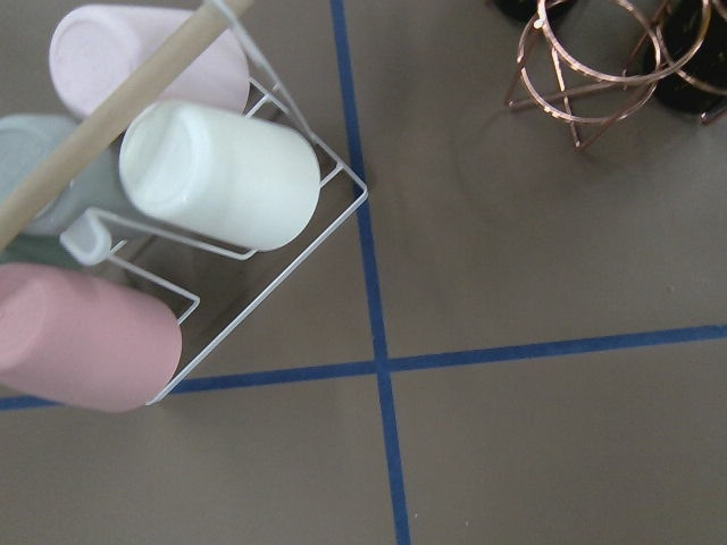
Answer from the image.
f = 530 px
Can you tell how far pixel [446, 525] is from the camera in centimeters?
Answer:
about 37 centimetres
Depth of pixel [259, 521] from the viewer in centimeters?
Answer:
about 38 centimetres
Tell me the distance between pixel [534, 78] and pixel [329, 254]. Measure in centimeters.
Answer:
about 20 centimetres
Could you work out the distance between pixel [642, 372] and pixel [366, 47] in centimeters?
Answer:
about 31 centimetres
